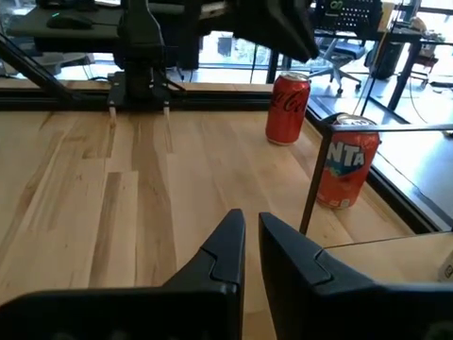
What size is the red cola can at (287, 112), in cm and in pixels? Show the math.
Real size ≈ 13.3 cm
Edges: (281, 145), (295, 71)
Size in the image = √((295 - 281)² + (145 - 71)²) = 75 px
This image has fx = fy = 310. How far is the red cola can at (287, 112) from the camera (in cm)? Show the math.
Distance = focal length · real size / size in the image = 310 · 13.3 / 75 = 55.0 cm
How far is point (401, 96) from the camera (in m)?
3.474
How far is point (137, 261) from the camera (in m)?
0.332
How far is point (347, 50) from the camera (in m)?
3.468
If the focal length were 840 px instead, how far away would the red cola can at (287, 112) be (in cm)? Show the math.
Distance = focal length · real size / size in the image = 840 · 13.3 / 75 = 149.0 cm
